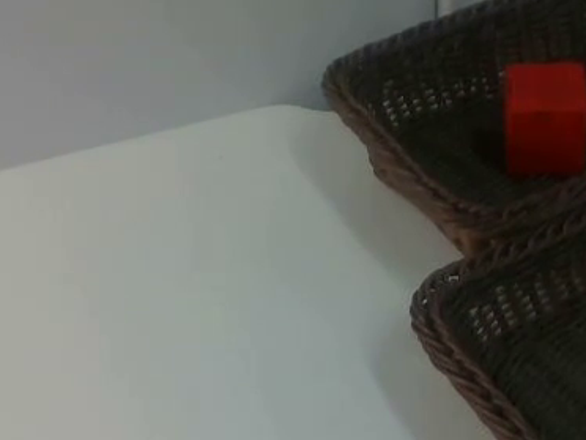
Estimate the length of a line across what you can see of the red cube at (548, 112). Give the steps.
Real span ~ 6.8 cm
Edge pixels: (548, 63), (548, 174)
Span in pixels = 174 - 63 = 111 px
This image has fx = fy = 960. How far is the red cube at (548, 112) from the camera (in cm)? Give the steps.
Distance = focal length * real span / span in pixels = 960 * 6.8 / 111 = 58.8 cm
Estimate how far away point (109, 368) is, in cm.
55.7
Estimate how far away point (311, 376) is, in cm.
54.9
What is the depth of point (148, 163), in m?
0.675
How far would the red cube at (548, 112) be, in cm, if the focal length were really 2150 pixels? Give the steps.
Distance = focal length * real span / span in pixels = 2150 * 6.8 / 111 = 131.7 cm
